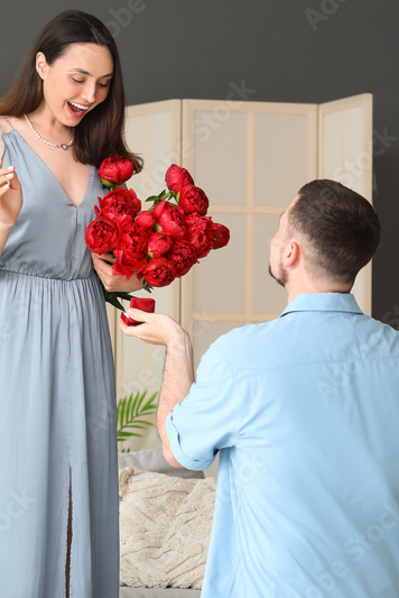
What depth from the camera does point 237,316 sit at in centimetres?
555

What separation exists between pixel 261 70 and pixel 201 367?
13.6ft

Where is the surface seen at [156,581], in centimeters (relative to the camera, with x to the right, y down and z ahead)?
(-13, 83, 346)

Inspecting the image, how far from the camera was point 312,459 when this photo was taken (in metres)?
2.15

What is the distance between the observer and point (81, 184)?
9.56ft

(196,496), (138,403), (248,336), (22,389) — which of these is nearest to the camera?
(248,336)

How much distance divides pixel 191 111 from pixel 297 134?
528mm

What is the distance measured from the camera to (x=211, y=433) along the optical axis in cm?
222

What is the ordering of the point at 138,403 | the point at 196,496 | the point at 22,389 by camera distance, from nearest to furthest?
the point at 22,389
the point at 196,496
the point at 138,403

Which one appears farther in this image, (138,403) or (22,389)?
(138,403)

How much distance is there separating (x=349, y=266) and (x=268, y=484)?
447 millimetres

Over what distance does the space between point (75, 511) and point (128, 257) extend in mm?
637

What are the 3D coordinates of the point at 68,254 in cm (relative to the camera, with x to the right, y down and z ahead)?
(-31, -11, 286)

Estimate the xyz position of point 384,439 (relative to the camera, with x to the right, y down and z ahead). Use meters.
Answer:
(0.35, 0.26, 2.19)

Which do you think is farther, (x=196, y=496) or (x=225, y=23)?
(x=225, y=23)

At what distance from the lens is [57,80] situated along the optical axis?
9.24 feet

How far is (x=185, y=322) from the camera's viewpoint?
552cm

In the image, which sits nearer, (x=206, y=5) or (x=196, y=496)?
(x=196, y=496)

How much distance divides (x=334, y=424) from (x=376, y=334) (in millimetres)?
203

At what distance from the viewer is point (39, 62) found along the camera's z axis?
112 inches

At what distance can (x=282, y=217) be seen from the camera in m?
2.36

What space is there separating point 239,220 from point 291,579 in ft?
11.9

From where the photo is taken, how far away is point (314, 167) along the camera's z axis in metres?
5.67
